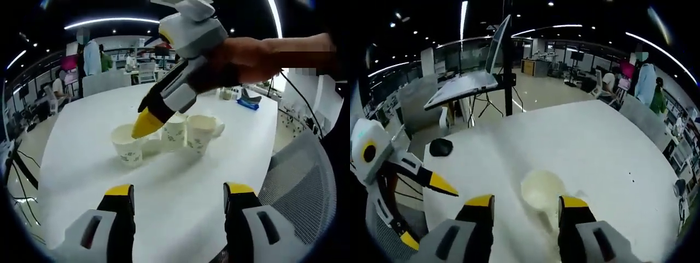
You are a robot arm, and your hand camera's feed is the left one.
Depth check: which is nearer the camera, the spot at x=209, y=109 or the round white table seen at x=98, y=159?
round white table seen at x=98, y=159

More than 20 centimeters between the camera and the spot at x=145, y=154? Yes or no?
Yes

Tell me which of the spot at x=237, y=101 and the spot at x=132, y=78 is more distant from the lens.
spot at x=132, y=78

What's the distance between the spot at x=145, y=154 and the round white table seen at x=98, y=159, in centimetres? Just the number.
13.9

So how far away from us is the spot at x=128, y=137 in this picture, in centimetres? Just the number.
23.1

